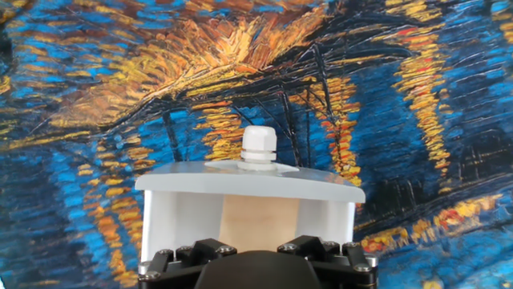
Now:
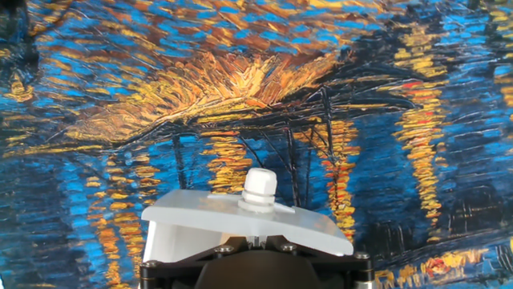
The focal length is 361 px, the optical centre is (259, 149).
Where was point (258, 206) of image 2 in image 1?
[259, 164]
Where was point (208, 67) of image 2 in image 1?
[191, 35]
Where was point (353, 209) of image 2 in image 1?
[358, 169]
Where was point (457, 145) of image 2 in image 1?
[460, 90]
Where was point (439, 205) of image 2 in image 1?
[448, 154]
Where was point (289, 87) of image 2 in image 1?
[279, 48]
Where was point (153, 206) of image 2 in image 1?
[146, 174]
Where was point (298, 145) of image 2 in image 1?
[295, 108]
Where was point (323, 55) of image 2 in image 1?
[311, 10]
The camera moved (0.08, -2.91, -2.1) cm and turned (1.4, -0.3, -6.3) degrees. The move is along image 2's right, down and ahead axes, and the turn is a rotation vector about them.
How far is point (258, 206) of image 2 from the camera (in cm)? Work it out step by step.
Same point in image 1: (259, 164)
Lens distortion: small
Corrected for the turn = (259, 164) rotated by (-1.4, 0.3, 6.3) degrees = (259, 173)
Shift in y = 173 − 206 = -33 px
Pixels from centre = 173 − 149 = 24 px
Depth = (focal length × move down − pixels from centre × move ahead) ÷ shift = (361 × (-2.91) − 24 × (-2.1)) ÷ (-33) = (-1050.51 − (-50.4)) ÷ (-33) = -1000.11 ÷ (-33) = 30.3 cm
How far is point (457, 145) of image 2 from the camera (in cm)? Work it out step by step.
Same point in image 1: (460, 90)
Lens distortion: small
Corrected for the turn = (460, 90) rotated by (-1.4, 0.3, 6.3) degrees = (467, 121)
Shift in y = 121 − 145 = -24 px
Pixels from centre = 121 − 149 = -28 px
Depth = (focal length × move down − pixels from centre × move ahead) ÷ shift = (361 × (-2.91) − (-28) × (-2.1)) ÷ (-24) = (-1050.51 − 58.8) ÷ (-24) = -1109.31 ÷ (-24) = 46.2 cm
